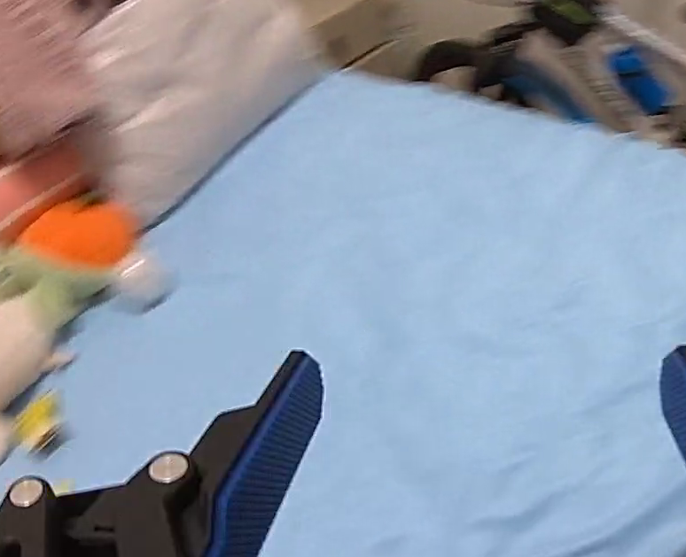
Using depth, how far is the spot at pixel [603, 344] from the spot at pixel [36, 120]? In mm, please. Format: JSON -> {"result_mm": 684}
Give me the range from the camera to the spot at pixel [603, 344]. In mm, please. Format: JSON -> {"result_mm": 478}
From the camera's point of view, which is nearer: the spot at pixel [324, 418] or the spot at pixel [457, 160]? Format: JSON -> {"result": "spot at pixel [324, 418]"}
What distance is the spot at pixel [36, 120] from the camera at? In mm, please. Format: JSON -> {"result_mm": 572}
